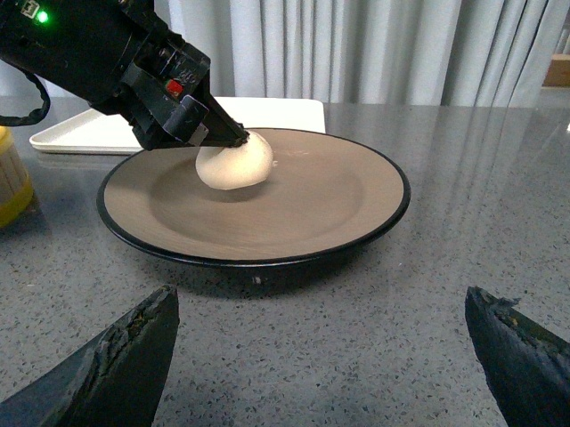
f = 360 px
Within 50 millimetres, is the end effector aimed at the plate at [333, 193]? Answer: no
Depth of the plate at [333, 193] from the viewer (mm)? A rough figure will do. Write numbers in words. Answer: two hundred ninety-eight millimetres
